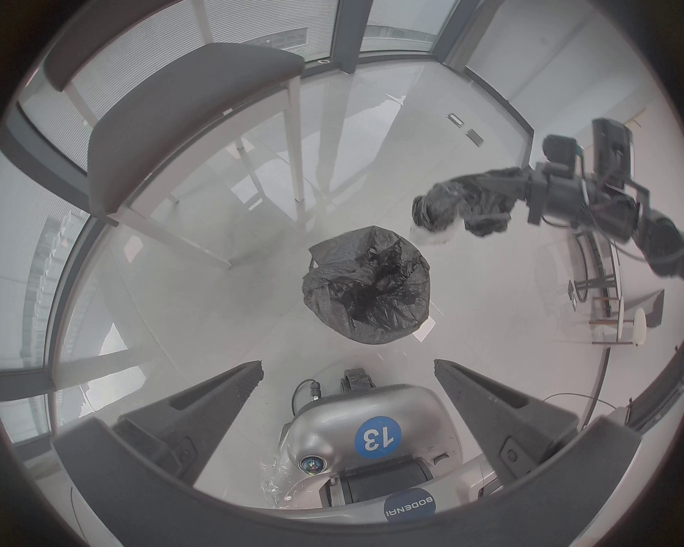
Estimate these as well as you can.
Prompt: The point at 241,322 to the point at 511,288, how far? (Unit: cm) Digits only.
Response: 116.2

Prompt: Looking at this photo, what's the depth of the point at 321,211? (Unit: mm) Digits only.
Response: 606

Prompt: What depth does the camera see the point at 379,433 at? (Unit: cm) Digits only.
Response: 28.8

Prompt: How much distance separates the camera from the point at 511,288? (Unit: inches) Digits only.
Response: 27.9

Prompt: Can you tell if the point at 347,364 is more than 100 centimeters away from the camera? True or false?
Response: false

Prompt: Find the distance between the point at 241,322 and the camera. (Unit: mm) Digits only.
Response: 512

